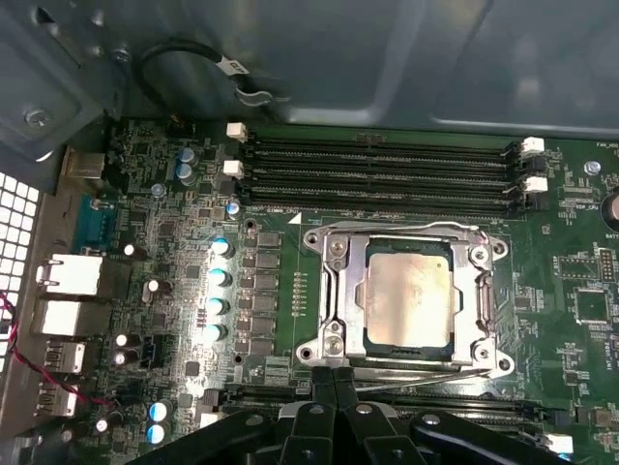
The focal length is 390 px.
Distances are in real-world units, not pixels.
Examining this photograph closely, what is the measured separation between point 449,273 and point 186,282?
0.420 ft

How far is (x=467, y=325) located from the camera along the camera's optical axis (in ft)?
0.584

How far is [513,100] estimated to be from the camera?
179 mm

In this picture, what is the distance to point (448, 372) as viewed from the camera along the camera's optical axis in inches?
7.02

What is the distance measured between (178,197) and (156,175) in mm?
17

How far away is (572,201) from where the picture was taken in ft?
0.649

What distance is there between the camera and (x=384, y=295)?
0.181m

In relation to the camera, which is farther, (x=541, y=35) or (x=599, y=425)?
(x=599, y=425)

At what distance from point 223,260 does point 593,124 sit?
0.201 m

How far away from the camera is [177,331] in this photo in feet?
0.606

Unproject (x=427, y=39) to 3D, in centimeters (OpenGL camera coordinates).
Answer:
(4.6, 7.5, -14.5)

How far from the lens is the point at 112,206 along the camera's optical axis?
0.198 metres

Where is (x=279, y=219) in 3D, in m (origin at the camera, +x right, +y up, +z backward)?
(-0.014, 0.009, -0.196)

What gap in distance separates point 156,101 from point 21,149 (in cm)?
6.1

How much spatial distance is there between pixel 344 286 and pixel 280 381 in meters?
0.054

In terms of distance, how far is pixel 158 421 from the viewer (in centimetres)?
17.1

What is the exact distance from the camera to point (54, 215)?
0.169m

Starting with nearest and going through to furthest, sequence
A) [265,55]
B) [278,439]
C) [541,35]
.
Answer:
1. [278,439]
2. [541,35]
3. [265,55]

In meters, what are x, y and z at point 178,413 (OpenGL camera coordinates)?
(-0.060, -0.082, -0.177)

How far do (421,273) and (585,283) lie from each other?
0.085m

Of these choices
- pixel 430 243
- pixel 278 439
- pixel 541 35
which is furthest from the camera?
pixel 430 243

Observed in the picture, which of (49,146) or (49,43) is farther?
(49,146)

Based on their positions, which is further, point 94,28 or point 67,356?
point 67,356
